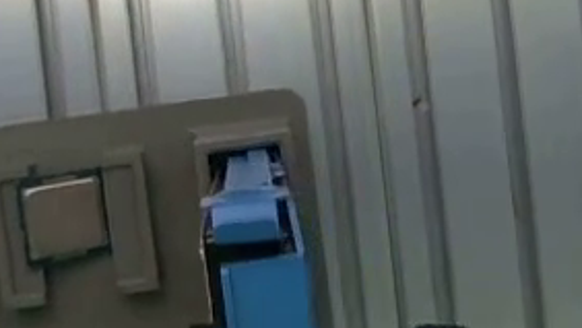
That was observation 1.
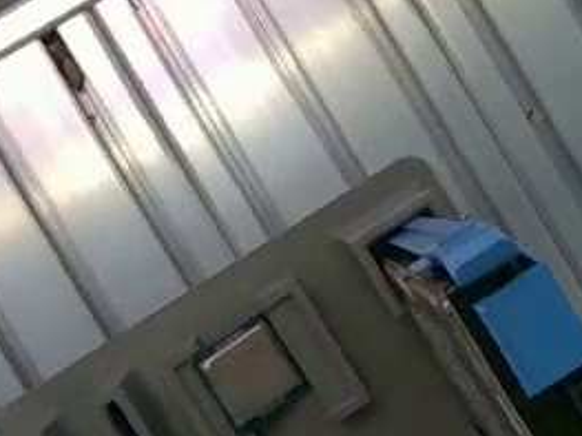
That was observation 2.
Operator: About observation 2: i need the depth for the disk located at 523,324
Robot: Approximately 0.210 m.
